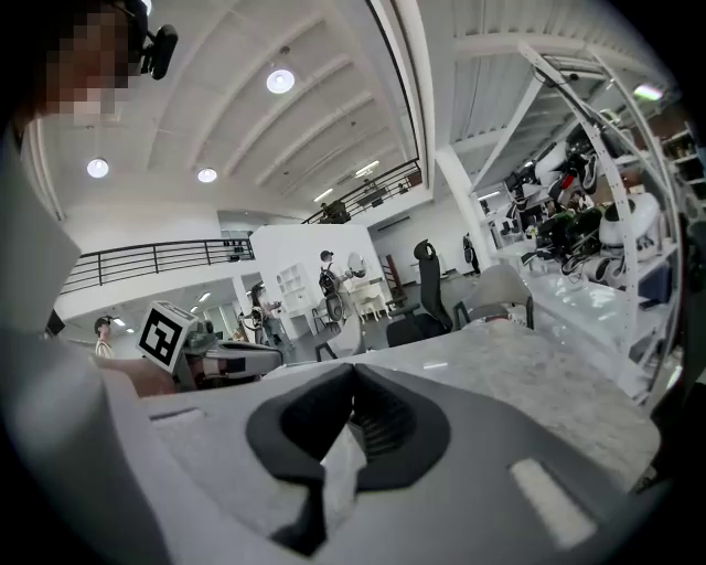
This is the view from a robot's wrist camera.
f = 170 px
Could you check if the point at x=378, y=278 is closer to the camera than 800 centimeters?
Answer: yes
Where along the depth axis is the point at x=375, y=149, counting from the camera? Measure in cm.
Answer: 603.3 centimeters.
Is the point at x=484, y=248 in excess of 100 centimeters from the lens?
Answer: yes
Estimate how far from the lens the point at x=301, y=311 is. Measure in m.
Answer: The depth is 4.170 meters.
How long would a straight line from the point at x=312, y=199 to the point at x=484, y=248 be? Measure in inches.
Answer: About 326.8 inches, straight-line.
